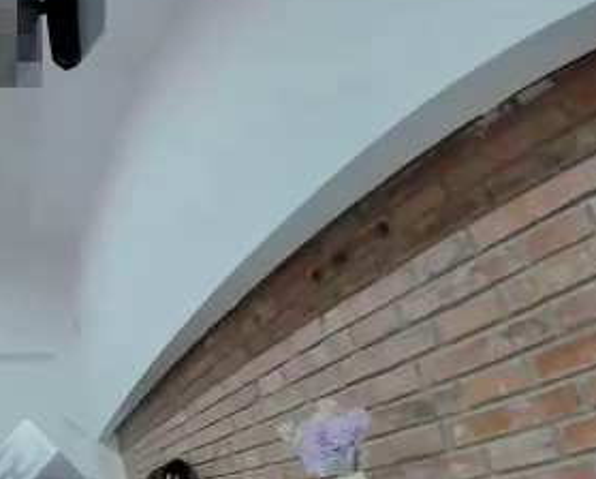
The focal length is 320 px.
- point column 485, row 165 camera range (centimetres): 52
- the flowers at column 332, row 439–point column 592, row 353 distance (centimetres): 41
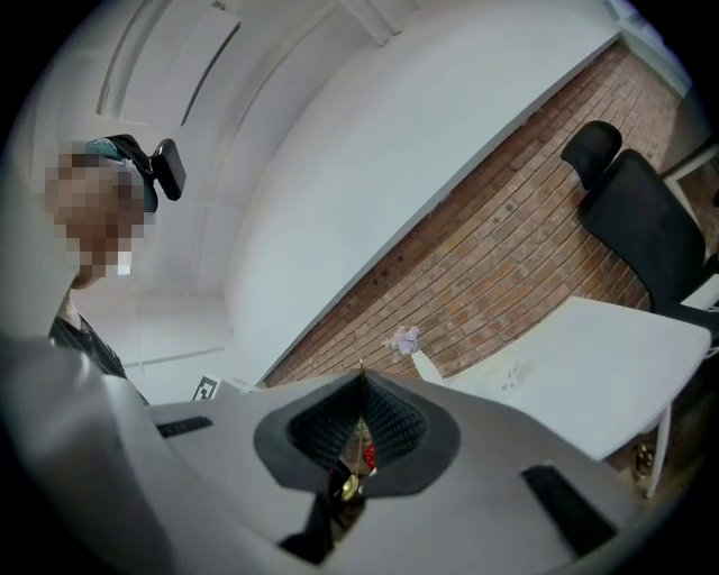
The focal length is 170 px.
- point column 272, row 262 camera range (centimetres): 138
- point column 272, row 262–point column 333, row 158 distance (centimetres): 96
